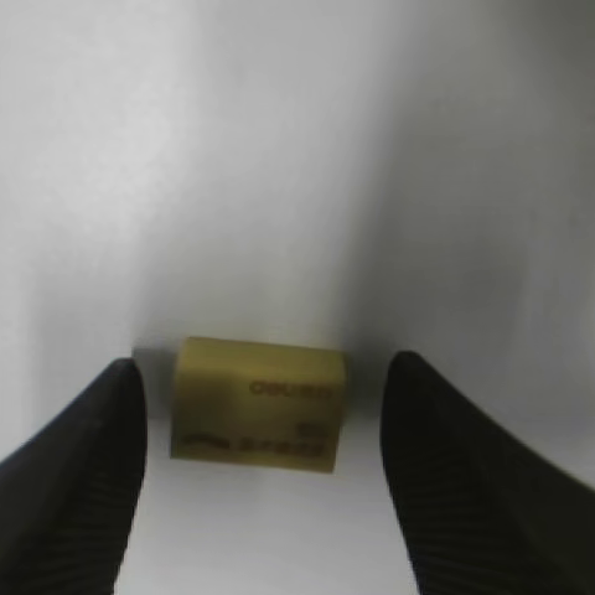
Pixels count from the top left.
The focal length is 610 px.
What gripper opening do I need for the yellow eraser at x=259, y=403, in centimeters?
Probably around 2.2 centimeters.

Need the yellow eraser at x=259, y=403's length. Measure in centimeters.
I make the yellow eraser at x=259, y=403 about 3.1 centimeters.

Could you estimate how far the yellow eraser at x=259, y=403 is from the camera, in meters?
Somewhere near 0.109 meters.

